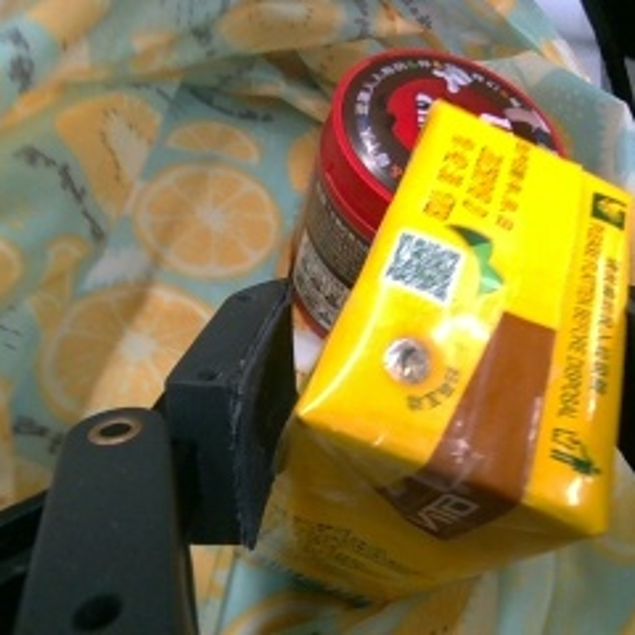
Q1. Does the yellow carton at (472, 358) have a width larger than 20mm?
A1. yes

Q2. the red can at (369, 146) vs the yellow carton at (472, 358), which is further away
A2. The red can.

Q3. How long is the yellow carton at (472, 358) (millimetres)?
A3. Roughly 79mm.

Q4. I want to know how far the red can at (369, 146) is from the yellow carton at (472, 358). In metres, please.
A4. That's roughly 0.078m.

